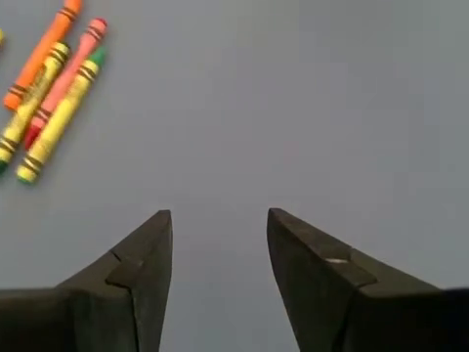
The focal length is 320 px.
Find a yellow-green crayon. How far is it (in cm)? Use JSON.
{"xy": [40, 151], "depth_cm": 17.1}
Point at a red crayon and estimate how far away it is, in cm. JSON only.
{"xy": [93, 35], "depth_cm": 19.8}
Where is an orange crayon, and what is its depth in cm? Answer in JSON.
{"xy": [15, 94], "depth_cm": 17.9}
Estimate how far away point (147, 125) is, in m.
0.18
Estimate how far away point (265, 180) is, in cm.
17.7
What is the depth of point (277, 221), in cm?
9.5
